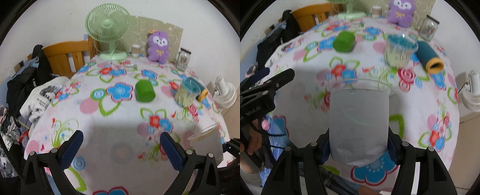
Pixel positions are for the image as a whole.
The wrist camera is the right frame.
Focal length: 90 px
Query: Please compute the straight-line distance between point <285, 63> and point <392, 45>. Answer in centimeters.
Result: roughly 33 cm
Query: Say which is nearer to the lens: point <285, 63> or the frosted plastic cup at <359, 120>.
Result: the frosted plastic cup at <359, 120>
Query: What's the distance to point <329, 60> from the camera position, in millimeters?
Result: I'd say 217 mm.
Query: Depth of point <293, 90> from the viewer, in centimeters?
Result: 19 cm, roughly.
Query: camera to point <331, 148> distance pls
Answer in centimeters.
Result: 8 cm or so.
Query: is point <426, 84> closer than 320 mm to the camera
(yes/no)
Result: yes
